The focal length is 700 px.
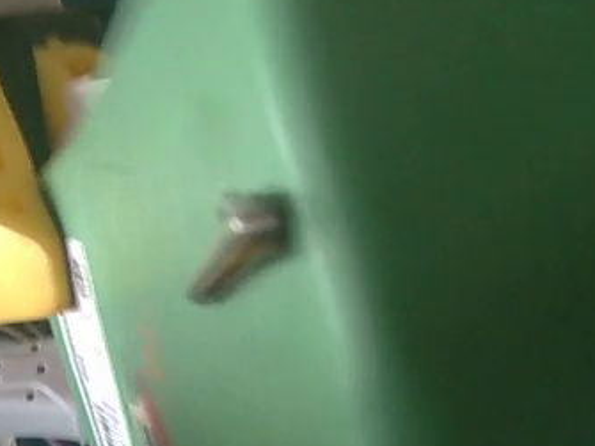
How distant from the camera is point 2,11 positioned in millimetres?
174

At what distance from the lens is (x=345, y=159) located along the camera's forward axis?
0.044 meters

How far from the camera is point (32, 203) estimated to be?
11.9 cm

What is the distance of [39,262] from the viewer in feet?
0.376

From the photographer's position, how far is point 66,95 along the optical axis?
156 mm

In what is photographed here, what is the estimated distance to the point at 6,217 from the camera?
11.5 centimetres

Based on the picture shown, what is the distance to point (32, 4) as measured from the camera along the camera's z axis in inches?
6.97
